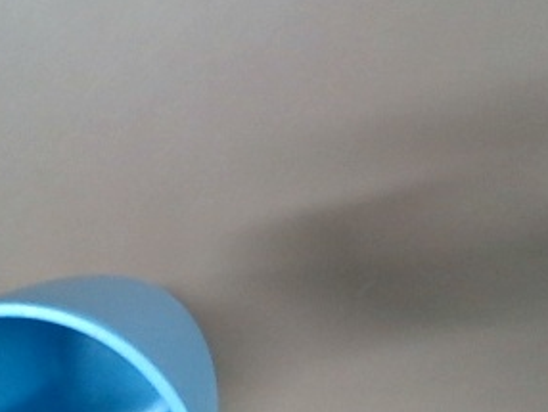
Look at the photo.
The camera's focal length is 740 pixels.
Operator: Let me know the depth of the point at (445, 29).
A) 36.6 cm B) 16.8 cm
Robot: A
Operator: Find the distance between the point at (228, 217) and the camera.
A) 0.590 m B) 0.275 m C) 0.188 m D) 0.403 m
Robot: D
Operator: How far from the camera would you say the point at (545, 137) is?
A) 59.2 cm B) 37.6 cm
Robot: B
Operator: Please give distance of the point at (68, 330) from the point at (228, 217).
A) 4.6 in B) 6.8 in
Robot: B
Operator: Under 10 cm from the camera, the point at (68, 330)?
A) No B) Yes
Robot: A
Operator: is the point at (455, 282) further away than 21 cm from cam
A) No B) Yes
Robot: B
